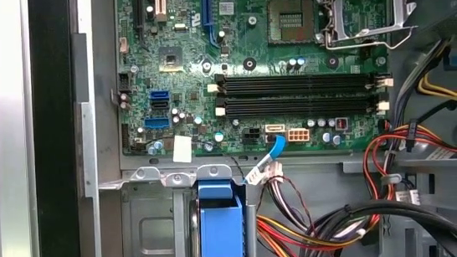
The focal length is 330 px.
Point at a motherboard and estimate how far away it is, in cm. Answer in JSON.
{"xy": [225, 67], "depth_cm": 30.0}
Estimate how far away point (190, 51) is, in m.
0.301
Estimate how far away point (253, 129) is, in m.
0.293
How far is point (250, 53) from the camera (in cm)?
30.0
